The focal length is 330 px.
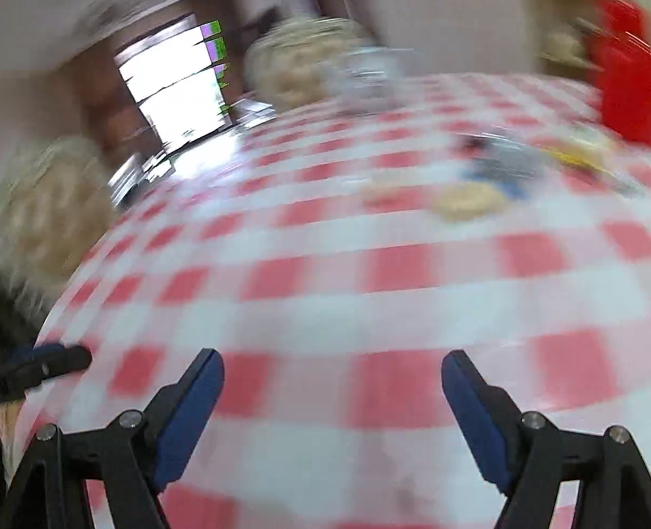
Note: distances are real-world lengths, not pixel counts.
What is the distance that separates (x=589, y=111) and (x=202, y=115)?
5281 millimetres

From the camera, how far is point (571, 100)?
18.97 inches

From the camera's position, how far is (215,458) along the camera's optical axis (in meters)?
0.165

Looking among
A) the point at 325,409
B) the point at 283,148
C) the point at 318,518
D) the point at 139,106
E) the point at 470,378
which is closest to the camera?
the point at 470,378

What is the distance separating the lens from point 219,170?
0.602 meters

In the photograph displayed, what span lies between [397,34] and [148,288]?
5.987 ft

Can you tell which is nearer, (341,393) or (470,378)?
(470,378)

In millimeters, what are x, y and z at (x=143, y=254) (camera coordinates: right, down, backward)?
(-254, -14, -411)

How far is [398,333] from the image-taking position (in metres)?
0.205

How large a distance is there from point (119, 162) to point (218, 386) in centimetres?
523.2

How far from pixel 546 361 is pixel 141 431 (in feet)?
0.639

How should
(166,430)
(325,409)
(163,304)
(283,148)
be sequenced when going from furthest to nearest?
(283,148) > (163,304) > (325,409) > (166,430)

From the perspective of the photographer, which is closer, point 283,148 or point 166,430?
point 166,430

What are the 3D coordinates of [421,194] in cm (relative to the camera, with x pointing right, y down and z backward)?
(10.0, -7.3, -32.9)

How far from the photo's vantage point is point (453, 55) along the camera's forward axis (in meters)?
1.212

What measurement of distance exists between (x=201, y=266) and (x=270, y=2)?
12.261ft

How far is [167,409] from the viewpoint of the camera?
7.6cm

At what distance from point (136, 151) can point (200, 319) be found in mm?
5304

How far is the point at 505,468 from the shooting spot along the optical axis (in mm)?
59

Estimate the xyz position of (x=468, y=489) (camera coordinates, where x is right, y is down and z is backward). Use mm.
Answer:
(67, 105, -117)

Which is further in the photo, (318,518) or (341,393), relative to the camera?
(341,393)

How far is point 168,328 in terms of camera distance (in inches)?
10.75

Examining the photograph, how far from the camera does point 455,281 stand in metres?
0.225
